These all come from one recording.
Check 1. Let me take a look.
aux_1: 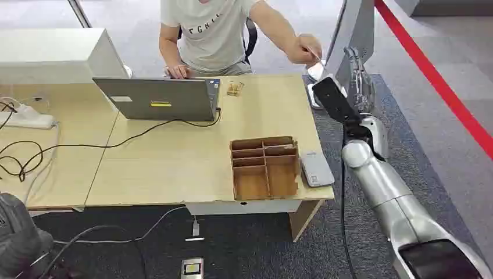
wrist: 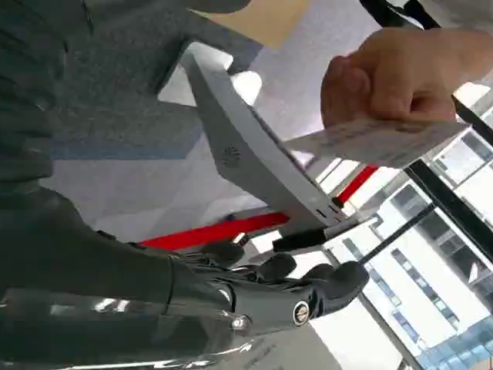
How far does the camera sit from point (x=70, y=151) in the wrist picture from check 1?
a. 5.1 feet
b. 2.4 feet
a.
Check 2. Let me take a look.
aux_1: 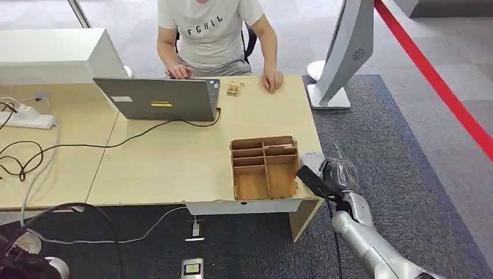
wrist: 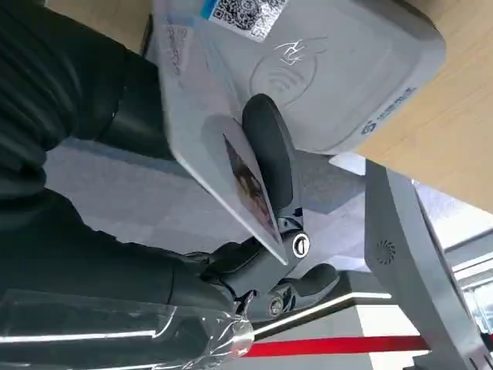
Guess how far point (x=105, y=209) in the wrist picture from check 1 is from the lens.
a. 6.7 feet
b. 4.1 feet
a.
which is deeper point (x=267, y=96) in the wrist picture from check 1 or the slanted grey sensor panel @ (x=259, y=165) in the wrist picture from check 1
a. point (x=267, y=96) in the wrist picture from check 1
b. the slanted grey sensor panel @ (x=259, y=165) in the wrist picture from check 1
a.
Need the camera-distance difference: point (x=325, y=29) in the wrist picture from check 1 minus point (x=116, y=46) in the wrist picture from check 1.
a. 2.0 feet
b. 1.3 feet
a.
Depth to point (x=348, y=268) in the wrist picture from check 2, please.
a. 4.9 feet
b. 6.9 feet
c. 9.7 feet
c.
